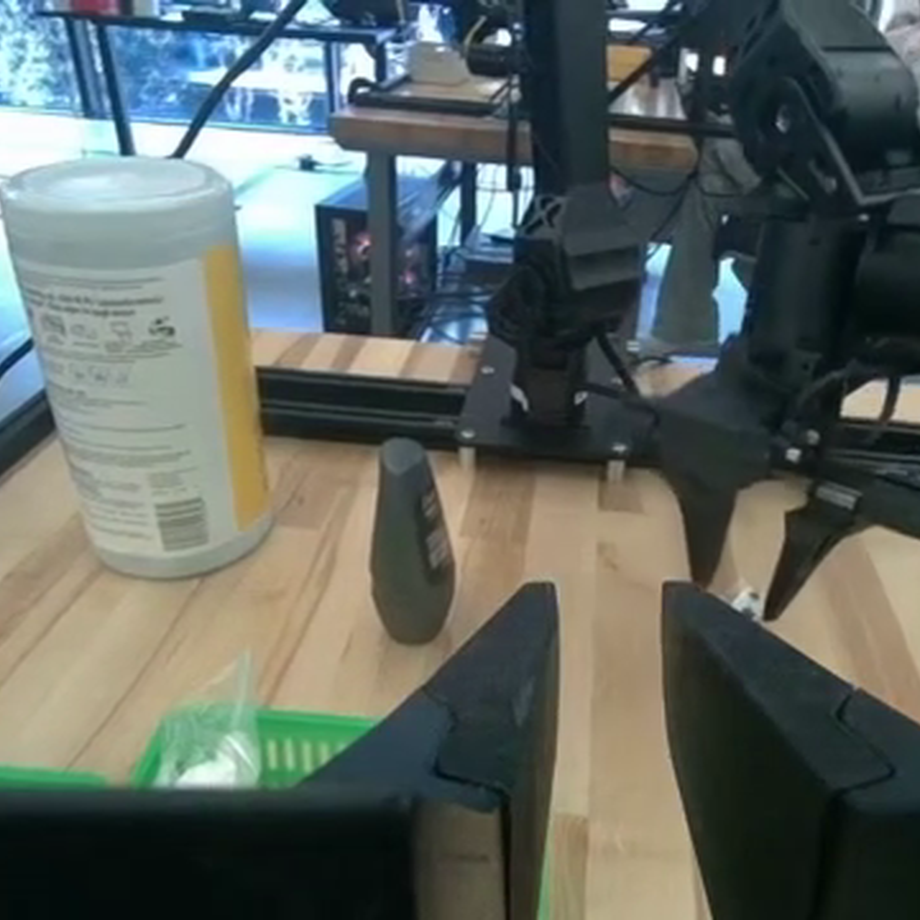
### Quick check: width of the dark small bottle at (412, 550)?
Approx. 1.5 inches.

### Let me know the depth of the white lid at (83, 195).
Approx. 15.2 inches.

